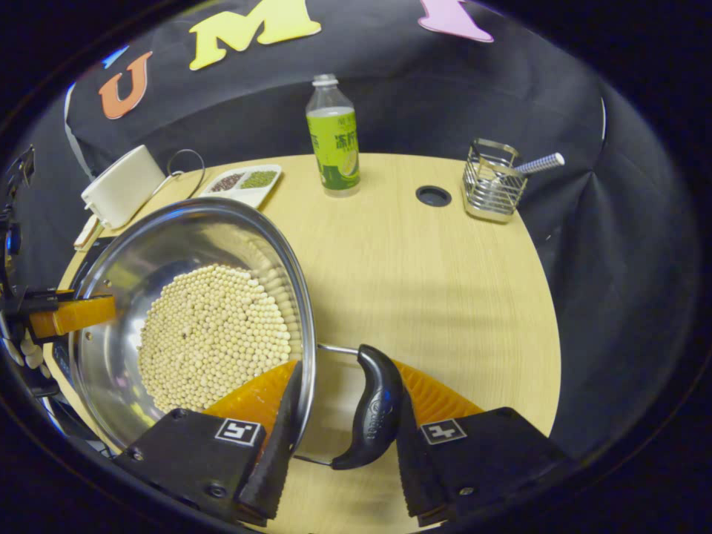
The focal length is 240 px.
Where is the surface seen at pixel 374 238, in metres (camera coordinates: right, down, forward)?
(0.023, -0.040, 0.293)

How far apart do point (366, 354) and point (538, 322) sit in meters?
0.22

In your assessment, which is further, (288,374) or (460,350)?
(460,350)

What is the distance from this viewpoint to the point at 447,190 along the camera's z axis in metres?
0.35

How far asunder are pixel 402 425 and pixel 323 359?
0.14m

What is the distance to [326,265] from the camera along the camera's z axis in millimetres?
273

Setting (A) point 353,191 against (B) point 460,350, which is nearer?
(B) point 460,350

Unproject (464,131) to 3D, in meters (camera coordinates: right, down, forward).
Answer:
(0.270, -0.371, 0.448)

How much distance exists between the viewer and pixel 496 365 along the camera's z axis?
183 millimetres

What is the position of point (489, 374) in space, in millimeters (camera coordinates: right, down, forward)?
(128, 113, 179)

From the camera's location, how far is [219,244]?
192 millimetres

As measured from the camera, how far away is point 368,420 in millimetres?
83

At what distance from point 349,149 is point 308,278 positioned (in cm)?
19.9

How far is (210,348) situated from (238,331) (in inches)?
1.31

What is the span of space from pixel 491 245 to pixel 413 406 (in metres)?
0.26

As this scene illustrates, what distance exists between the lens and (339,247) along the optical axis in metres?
0.29

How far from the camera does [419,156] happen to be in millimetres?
425

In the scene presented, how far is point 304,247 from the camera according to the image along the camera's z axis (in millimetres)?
294

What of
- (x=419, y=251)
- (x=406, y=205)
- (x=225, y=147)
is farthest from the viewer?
(x=225, y=147)

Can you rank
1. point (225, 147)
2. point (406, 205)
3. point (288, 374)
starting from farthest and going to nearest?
point (225, 147) → point (406, 205) → point (288, 374)

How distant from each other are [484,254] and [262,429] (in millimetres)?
292

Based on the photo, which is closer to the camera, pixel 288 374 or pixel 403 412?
pixel 403 412

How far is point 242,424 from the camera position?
58mm
